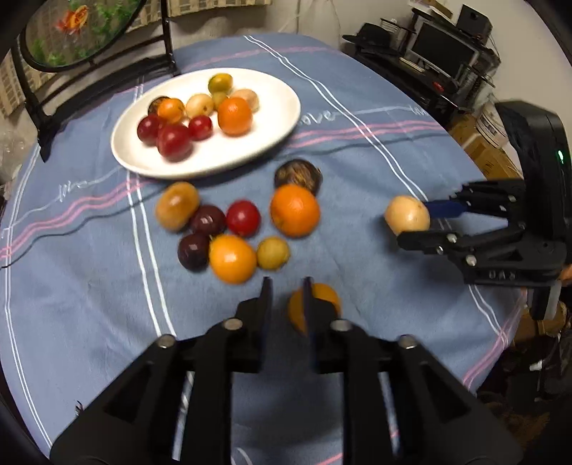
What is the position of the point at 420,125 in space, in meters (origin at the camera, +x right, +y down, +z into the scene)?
(0.243, -0.182, 0.310)

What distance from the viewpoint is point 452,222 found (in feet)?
0.725

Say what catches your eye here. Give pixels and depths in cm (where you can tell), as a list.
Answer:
- orange-yellow fruit (327, 297)
- white plate (279, 107): 27.1 cm

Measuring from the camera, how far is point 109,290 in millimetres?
149

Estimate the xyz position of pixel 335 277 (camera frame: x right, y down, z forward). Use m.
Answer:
(0.043, 0.044, 0.181)

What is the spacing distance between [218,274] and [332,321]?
0.330ft

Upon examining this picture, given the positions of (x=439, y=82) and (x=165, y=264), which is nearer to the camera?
(x=165, y=264)

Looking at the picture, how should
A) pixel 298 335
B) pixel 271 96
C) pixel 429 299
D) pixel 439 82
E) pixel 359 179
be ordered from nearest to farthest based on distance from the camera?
pixel 298 335 → pixel 429 299 → pixel 359 179 → pixel 271 96 → pixel 439 82

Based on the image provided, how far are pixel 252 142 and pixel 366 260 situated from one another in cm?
17.9

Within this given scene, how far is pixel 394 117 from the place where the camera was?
0.305 meters

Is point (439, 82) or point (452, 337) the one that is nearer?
point (452, 337)

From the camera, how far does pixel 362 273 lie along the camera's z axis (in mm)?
185

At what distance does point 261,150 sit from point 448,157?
31.6 cm

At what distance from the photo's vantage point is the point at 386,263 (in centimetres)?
19.1

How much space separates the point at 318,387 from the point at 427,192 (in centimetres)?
25.3

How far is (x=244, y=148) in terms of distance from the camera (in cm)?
23.6

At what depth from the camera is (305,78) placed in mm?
328

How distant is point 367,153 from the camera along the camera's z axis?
10.10 inches
